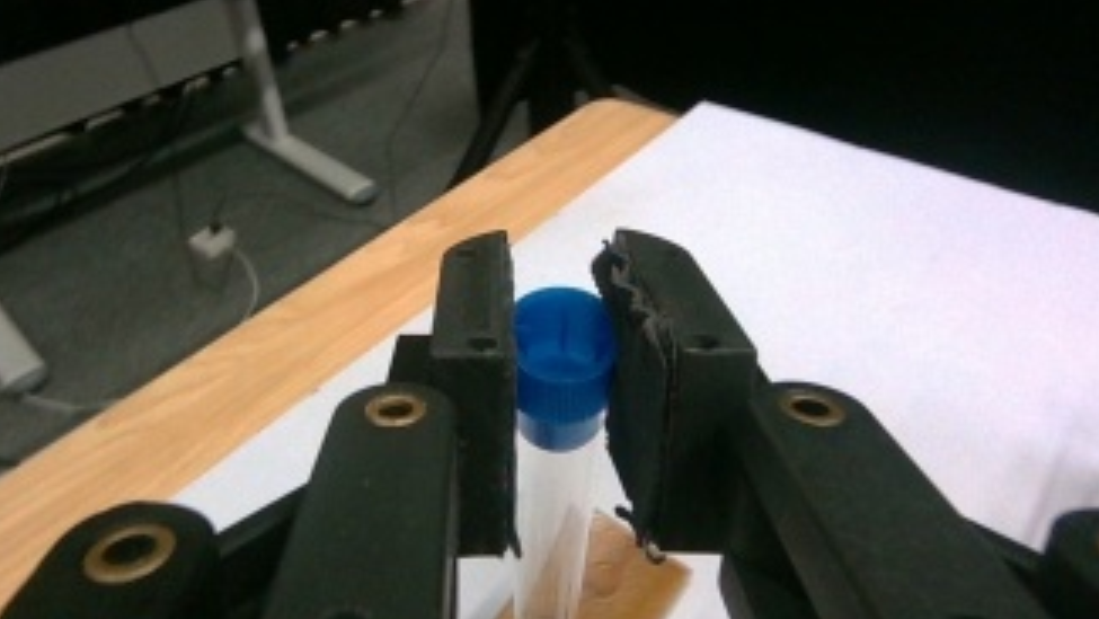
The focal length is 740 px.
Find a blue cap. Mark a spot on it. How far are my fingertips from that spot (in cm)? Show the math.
Where the fingertips would meet: pixel (552, 320), depth ≈ 11.4 cm
Blue cap: pixel (563, 319), depth ≈ 9.2 cm
Forward = object depth - fingertip depth = 9.2 - 11.4 = -2.2 cm
Right of the fingertips ≈ -0.1 cm
Down from the fingertips ≈ -0.1 cm
Total distance = sqrt(forward^2 + right^2 + down^2) = sqrt((-2.2)^2 + (-0.1)^2 + (-0.1)^2) = 2.2 cm
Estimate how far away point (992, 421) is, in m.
0.34
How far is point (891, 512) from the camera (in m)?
0.06
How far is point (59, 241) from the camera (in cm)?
159.3
